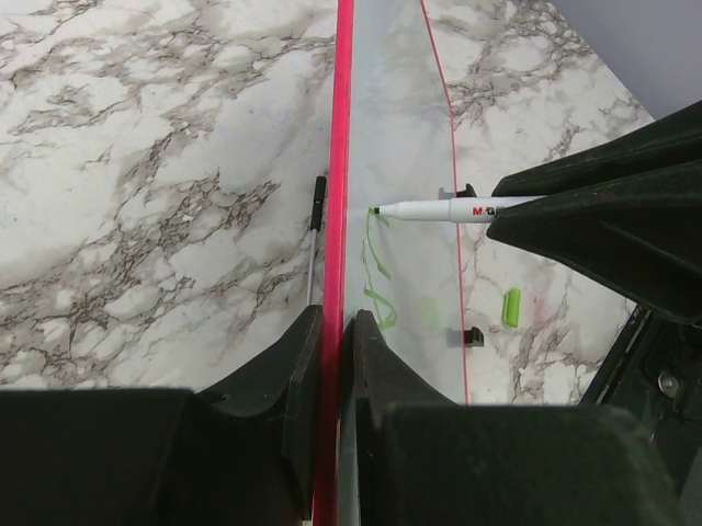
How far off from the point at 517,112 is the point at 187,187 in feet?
1.383

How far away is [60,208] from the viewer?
13.46 inches

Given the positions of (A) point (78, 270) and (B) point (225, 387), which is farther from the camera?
(A) point (78, 270)

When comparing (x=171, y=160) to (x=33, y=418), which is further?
(x=171, y=160)

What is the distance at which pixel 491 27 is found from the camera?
0.589 metres

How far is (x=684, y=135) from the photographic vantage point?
0.133 metres

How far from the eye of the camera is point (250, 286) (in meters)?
0.374

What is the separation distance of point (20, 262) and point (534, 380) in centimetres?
47.3

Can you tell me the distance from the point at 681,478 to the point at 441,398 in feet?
1.846

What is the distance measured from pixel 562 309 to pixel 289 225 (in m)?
0.319

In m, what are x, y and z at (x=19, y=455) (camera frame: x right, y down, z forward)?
(-0.024, 0.014, 0.031)

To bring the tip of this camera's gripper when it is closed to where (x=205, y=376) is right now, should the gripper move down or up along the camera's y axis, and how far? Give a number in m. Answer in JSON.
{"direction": "down", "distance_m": 0.067}

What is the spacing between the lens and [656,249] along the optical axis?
14.2 cm

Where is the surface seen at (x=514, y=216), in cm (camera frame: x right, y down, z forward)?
(5.8, -1.9, 15.4)

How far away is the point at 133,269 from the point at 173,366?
8.6 centimetres

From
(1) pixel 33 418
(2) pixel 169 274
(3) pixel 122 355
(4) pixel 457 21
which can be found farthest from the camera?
(4) pixel 457 21

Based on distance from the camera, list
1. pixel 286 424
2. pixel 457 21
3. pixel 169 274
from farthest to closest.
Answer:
1. pixel 457 21
2. pixel 169 274
3. pixel 286 424

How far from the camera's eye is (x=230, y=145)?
1.332 feet

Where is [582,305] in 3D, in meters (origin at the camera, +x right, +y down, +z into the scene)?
(0.266, 0.043, 0.495)

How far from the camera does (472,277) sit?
1.492 ft

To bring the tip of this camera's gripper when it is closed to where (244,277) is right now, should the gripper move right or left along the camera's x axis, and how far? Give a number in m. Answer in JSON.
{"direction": "left", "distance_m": 0.089}

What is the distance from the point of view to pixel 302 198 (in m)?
0.414

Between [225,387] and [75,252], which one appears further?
[75,252]

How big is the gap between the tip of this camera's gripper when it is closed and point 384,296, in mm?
37

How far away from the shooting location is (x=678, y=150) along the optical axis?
5.27 inches

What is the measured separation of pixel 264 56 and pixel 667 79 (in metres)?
0.595

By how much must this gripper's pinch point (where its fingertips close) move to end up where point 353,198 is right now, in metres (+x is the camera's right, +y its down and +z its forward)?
(0.006, -0.044, 0.007)
